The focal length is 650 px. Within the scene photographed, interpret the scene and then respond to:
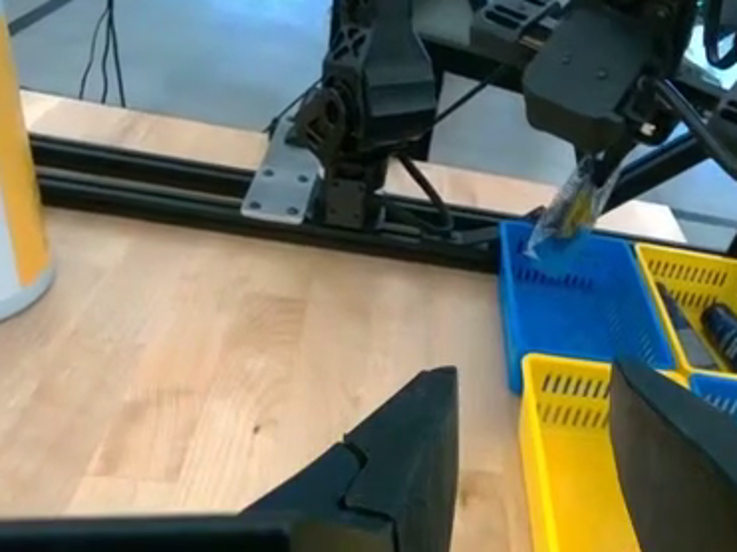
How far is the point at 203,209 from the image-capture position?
54.1 cm

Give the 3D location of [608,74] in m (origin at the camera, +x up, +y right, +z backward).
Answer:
(0.092, 0.109, -0.278)

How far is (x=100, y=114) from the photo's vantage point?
665 mm

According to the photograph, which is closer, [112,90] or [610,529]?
[610,529]

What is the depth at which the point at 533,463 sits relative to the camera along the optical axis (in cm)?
34.7

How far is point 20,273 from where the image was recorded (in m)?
0.436

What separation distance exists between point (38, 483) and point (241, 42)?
115.53 inches

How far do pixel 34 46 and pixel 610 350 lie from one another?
281.5 centimetres

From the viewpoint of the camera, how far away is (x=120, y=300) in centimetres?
47.3

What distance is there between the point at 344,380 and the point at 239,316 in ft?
0.303

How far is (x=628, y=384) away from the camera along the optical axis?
90 millimetres

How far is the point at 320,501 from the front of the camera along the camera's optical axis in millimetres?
63

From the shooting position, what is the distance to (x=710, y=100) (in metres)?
0.306

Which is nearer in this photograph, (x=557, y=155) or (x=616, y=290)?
(x=616, y=290)

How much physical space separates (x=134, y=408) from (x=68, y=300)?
0.108m

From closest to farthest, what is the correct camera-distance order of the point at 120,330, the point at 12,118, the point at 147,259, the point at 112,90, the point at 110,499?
the point at 110,499
the point at 12,118
the point at 120,330
the point at 147,259
the point at 112,90

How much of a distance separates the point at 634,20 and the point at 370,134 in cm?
23.5

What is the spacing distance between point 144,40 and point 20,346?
2750 mm

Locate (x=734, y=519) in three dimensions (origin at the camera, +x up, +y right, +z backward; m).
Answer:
(-0.024, 0.036, -0.059)

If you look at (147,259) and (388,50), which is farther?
(147,259)

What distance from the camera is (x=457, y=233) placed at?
1.841 ft

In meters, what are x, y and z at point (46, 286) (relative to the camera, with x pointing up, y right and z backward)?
(-0.007, -0.212, -0.468)

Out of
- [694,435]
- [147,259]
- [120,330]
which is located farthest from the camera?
[147,259]
